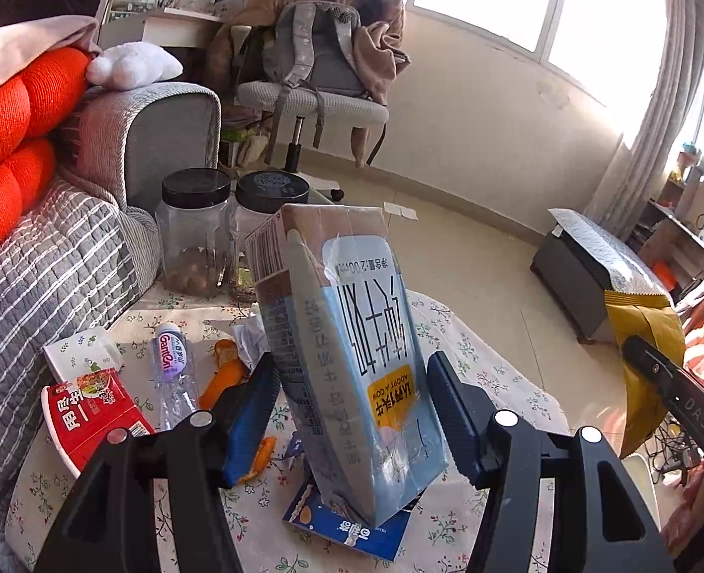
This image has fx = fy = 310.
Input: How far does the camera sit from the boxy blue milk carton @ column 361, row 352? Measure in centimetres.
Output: 9.4
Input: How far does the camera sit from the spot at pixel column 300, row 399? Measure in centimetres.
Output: 9.7
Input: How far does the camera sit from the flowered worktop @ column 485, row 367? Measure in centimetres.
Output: 44.3
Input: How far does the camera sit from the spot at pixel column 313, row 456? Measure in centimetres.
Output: 9.6
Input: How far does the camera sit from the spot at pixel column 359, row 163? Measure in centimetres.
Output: 125.5
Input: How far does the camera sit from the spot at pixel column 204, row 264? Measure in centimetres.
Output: 37.5
